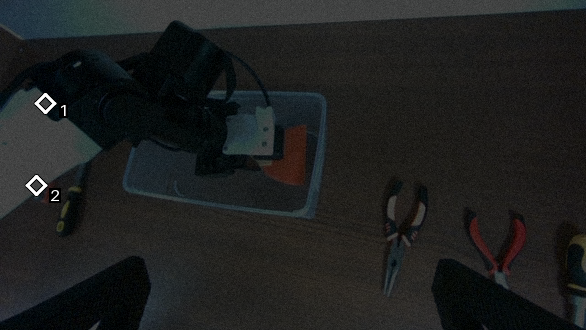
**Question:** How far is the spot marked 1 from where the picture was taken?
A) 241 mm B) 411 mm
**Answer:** A

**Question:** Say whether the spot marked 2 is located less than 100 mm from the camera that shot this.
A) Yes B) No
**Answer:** B

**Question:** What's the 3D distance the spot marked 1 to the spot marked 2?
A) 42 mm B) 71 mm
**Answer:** B

